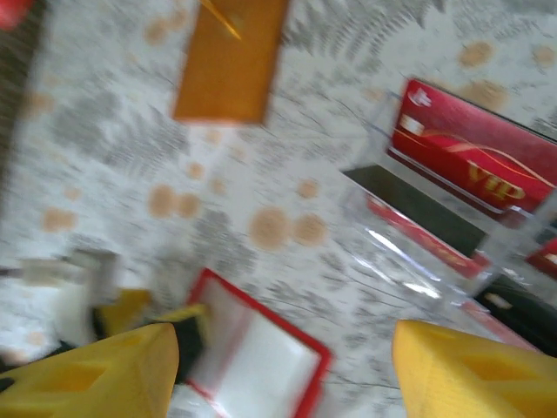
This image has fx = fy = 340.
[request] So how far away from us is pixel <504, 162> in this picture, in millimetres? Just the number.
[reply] 166
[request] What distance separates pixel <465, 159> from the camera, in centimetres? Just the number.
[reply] 18.1
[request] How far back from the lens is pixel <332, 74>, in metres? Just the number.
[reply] 0.325
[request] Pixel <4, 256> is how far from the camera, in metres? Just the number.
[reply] 0.526
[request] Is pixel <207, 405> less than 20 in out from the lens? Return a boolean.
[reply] True
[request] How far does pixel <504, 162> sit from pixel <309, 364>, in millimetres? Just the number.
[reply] 216
